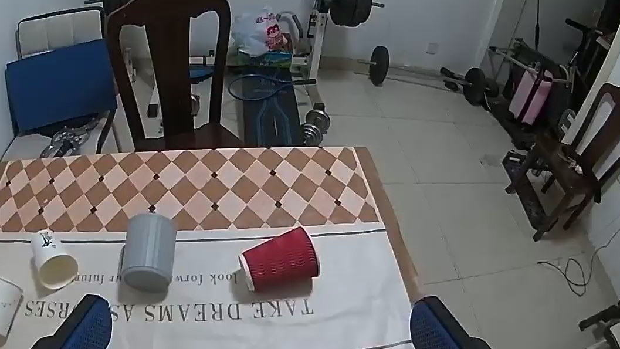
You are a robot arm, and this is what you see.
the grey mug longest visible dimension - 12.4 cm
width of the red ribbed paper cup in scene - 7.2 cm
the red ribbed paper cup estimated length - 11.2 cm
